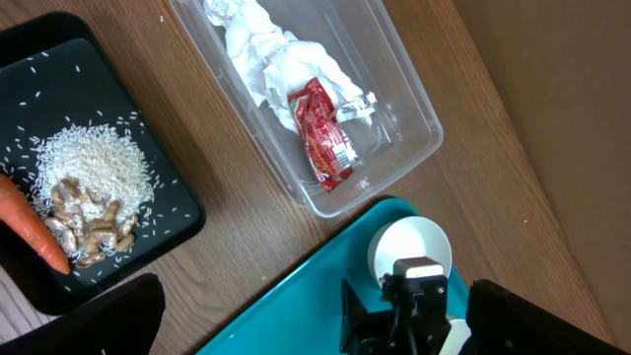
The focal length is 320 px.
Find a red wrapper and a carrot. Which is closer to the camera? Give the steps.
Red wrapper: pixel (331, 154), depth ~ 41.4 cm
Carrot: pixel (18, 215), depth ~ 32.5 cm
Depths: 32.5 < 41.4
Closer to the camera: carrot
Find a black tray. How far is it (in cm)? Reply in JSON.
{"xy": [82, 92], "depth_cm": 35.7}
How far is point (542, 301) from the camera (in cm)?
55.8
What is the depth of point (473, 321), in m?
0.09
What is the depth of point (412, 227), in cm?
43.9
